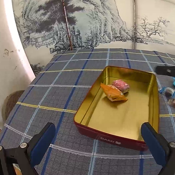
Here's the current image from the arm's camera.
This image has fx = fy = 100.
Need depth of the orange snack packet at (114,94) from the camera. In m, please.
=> 0.266
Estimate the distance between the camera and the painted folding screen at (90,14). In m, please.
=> 0.592
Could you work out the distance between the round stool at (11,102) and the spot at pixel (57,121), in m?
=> 0.793
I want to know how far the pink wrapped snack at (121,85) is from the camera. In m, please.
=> 0.295
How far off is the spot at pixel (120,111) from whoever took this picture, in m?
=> 0.258
